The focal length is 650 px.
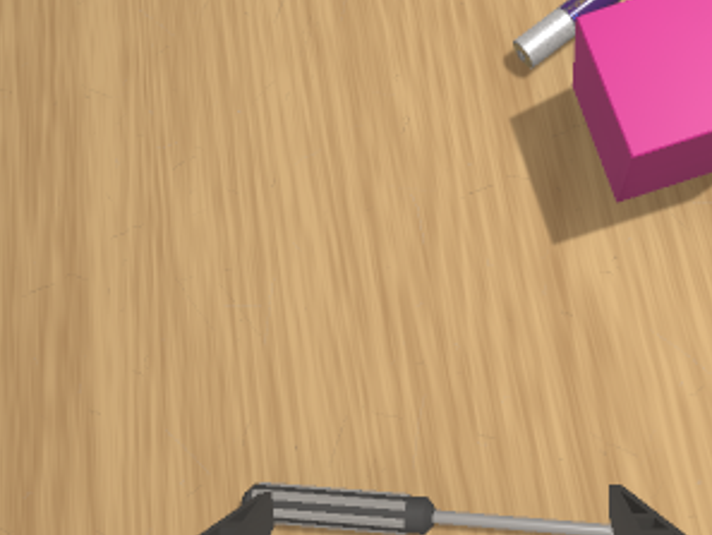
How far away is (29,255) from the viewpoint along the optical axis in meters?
0.330

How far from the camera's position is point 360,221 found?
28.6 centimetres

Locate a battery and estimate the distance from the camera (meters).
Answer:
(562,20), 0.260 meters

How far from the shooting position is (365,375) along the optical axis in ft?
0.895

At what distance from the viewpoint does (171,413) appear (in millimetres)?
295

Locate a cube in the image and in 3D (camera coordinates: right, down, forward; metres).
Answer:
(677,85), at (0.108, -0.061, 0.201)

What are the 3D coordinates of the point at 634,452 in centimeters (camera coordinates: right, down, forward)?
(10.6, 7.0, 23.7)

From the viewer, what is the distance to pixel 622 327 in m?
0.245

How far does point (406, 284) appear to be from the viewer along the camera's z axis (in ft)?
0.901

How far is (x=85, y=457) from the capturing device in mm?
303

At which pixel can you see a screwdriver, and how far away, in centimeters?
(394, 512), 24.7 centimeters

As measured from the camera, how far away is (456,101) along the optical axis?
28.2 cm
